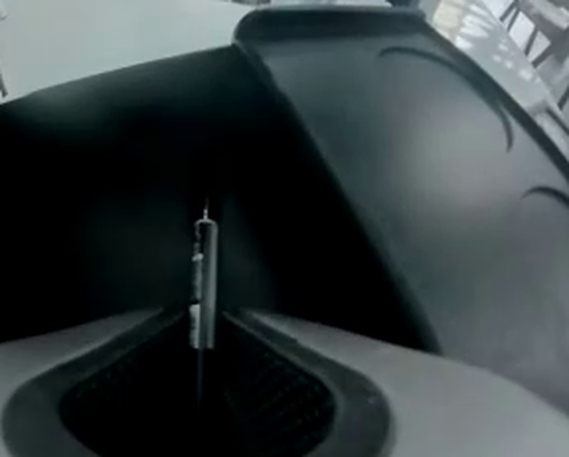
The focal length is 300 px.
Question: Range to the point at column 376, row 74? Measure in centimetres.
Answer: I'd say 13.4 centimetres.

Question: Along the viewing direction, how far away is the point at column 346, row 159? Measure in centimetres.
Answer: Close to 10.5 centimetres.

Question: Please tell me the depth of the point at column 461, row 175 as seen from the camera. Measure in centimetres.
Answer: About 11.5 centimetres.

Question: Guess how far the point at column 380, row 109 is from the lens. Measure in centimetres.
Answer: About 12.2 centimetres from the camera.

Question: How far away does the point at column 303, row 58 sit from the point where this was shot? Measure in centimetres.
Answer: 12.7 centimetres from the camera.

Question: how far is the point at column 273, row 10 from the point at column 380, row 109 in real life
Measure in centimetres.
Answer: Roughly 7.3 centimetres.

